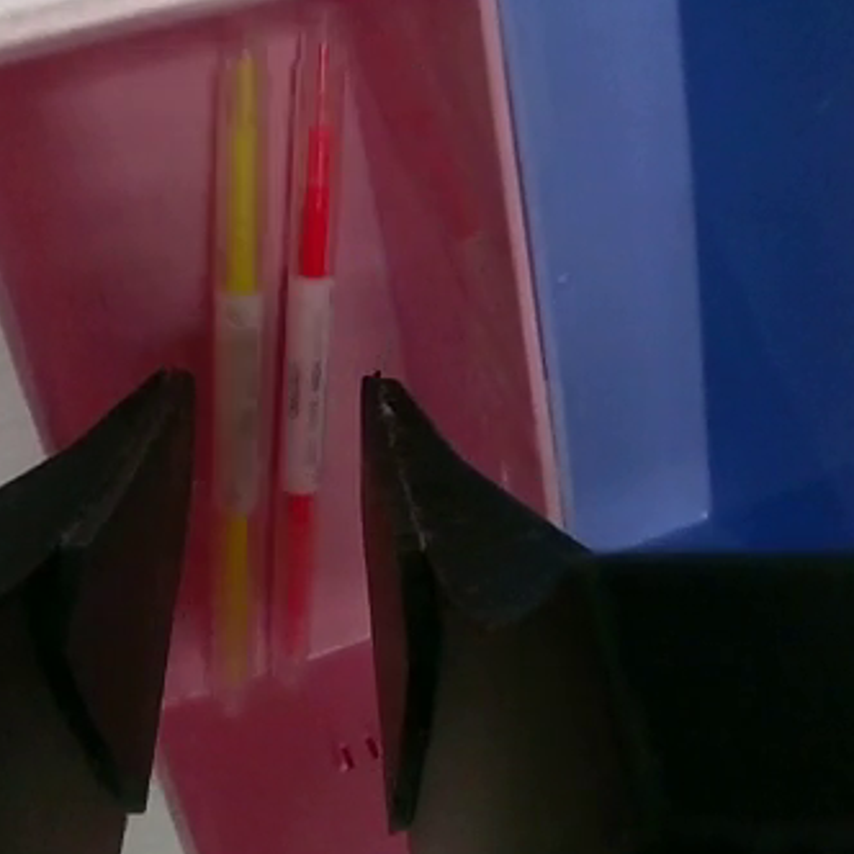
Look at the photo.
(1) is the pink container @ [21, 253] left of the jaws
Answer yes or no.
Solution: Yes.
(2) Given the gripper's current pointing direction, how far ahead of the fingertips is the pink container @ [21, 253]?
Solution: 0.045 metres.
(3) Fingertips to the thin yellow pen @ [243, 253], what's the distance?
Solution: 0.057 metres.
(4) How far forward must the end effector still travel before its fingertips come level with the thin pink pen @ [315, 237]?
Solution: 0.054 metres.
